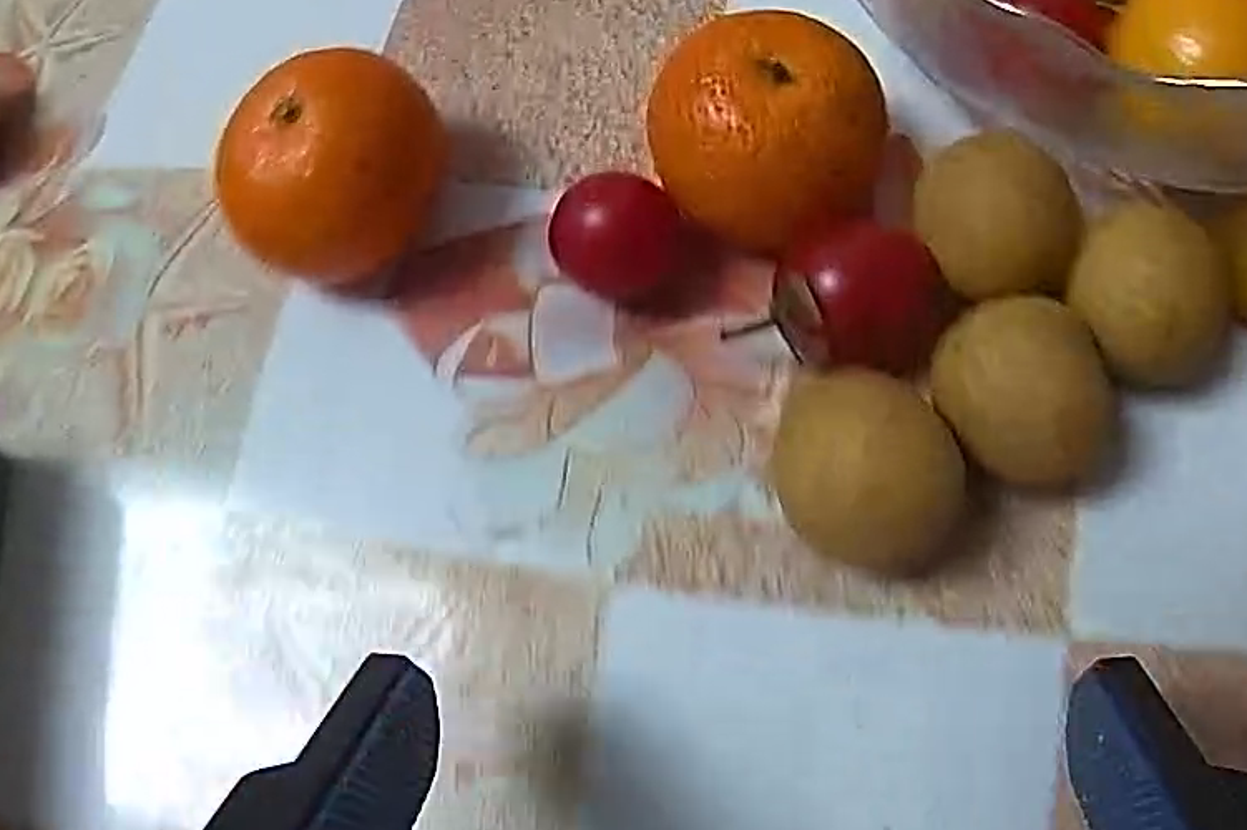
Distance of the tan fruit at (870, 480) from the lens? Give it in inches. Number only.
5.1
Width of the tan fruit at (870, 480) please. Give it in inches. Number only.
1.0
